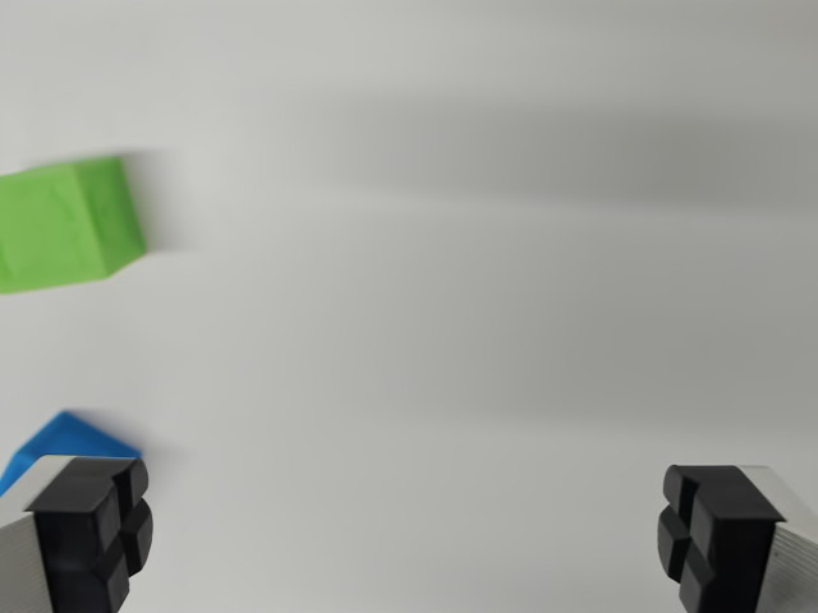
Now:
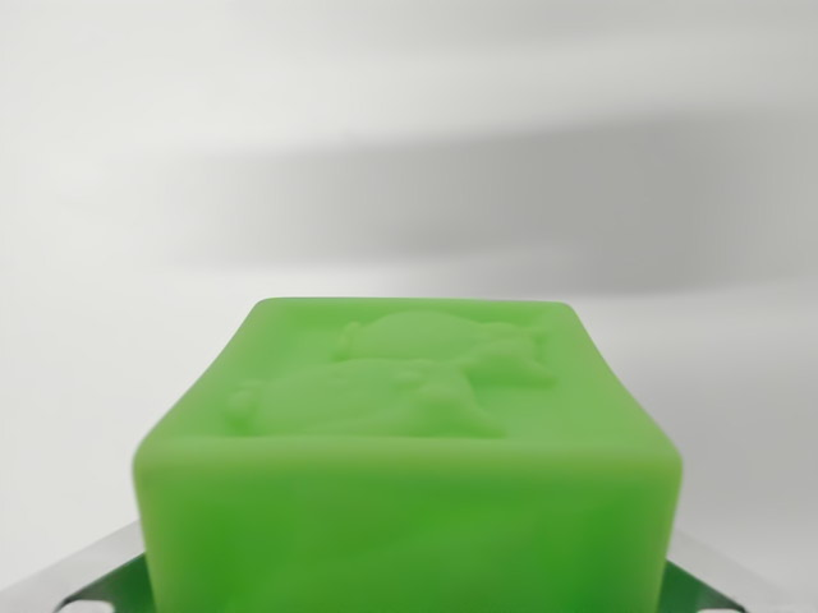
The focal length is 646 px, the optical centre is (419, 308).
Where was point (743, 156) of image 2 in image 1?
[306, 295]
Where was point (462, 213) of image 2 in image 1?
[120, 306]
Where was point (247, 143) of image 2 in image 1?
out of view
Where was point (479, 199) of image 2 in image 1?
[132, 299]
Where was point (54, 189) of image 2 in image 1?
out of view
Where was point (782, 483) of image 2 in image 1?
[344, 510]
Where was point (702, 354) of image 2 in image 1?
[286, 417]
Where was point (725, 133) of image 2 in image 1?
[294, 279]
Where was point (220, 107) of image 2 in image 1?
out of view
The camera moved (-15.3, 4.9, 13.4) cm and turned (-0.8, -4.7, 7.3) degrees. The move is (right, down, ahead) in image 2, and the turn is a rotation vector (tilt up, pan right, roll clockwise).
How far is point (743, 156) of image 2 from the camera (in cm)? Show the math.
In image 1: (306, 295)
Lens distortion: small
Corrected for the turn = (306, 295) rotated by (0.8, 4.7, -7.3) degrees = (359, 297)
Parallax in x = 359 - 743 = -384 px
Pixels from centre = 359 - 419 = -60 px
Depth = (focal length * move right - pixels from centre * move ahead) / parallax = (646 * (-15.3) - (-60) * 13.4) / (-384) = (-9883.8 - (-804)) / (-384) = -9079.8 / (-384) = 23.6 cm
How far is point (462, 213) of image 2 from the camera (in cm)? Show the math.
In image 1: (120, 306)
Lens distortion: small
Corrected for the turn = (120, 306) rotated by (0.8, 4.7, -7.3) degrees = (184, 331)
Parallax in x = 184 - 462 = -278 px
Pixels from centre = 184 - 419 = -235 px
Depth = (focal length * move right - pixels from centre * move ahead) / parallax = (646 * (-15.3) - (-235) * 13.4) / (-278) = (-9883.8 - (-3149)) / (-278) = -6734.8 / (-278) = 24.2 cm
